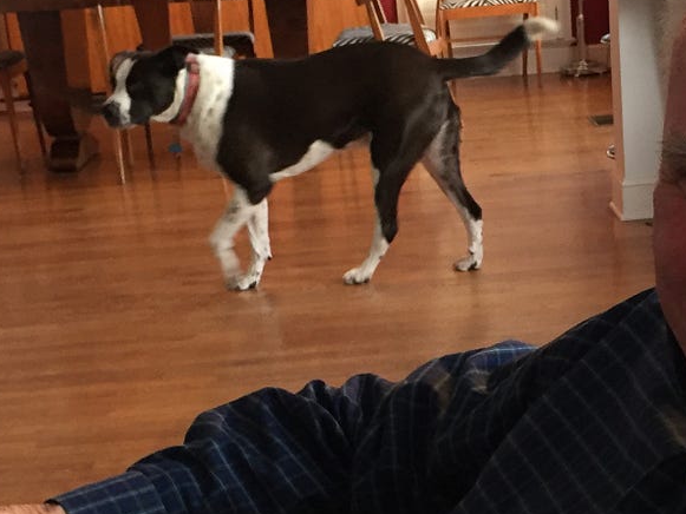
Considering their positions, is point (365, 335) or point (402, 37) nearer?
point (365, 335)

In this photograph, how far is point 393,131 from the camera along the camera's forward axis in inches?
159

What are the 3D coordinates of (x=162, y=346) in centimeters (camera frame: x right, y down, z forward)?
(-43, 21, 358)

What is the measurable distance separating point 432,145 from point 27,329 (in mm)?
1195

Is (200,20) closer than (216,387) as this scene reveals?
No

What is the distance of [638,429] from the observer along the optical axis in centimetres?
115

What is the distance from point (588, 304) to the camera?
3.60 metres

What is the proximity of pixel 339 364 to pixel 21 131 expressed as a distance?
14.9 ft

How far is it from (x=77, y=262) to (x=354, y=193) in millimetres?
1201

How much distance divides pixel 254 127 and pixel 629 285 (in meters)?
1.12

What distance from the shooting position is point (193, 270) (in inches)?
168

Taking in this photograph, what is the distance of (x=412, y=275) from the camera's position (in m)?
4.06

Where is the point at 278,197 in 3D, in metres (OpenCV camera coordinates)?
(-0.23, -0.21, 5.32)

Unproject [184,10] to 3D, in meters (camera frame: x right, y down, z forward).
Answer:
(-0.82, -1.30, 7.84)

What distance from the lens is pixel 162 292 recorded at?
4051 millimetres

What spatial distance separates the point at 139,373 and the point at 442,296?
853 mm

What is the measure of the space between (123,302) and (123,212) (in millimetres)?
1266

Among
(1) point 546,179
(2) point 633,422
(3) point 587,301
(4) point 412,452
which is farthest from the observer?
(1) point 546,179

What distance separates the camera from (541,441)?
3.98ft

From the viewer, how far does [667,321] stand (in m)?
1.01

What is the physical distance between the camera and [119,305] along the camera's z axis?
3.95 metres

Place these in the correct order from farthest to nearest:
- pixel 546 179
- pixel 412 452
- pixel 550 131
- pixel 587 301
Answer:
pixel 550 131 → pixel 546 179 → pixel 587 301 → pixel 412 452

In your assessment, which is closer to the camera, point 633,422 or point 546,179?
point 633,422
